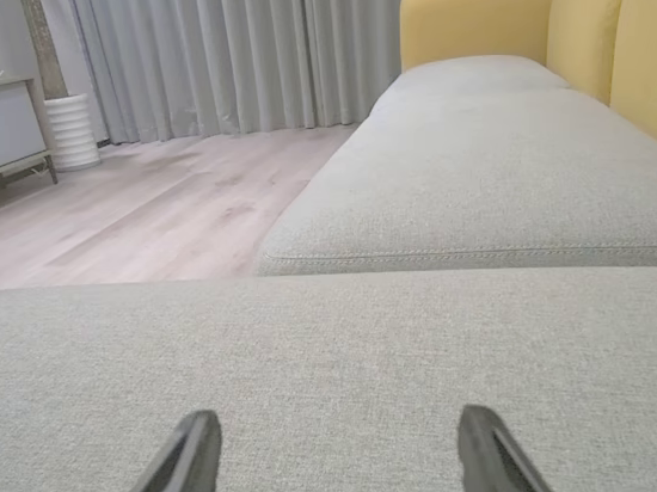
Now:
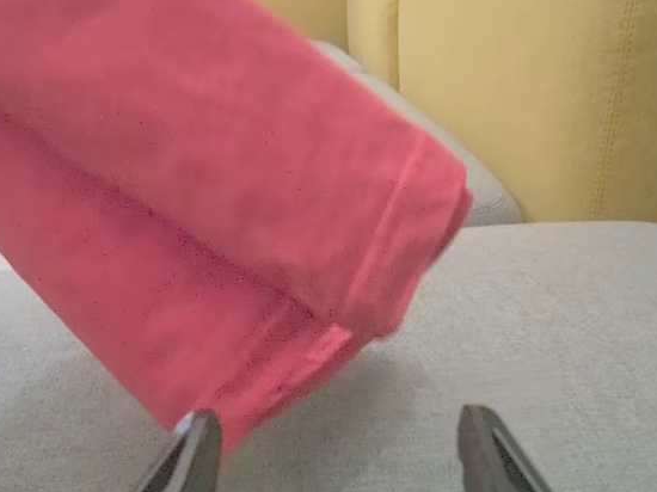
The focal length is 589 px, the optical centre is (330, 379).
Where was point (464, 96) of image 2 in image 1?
out of view
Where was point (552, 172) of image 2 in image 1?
out of view
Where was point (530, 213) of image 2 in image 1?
out of view
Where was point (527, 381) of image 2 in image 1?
out of view
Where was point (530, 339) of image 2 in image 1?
out of view
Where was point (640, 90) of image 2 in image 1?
out of view
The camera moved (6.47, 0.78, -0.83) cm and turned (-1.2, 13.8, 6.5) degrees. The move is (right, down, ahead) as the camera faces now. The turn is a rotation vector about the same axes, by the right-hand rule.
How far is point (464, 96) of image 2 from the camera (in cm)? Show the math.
Same point in image 1: out of view, so can't triangulate
Depth by eye ~ 90.6 cm
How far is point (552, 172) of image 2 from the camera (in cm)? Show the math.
Same point in image 1: out of view, so can't triangulate
Depth by eye ~ 62.5 cm
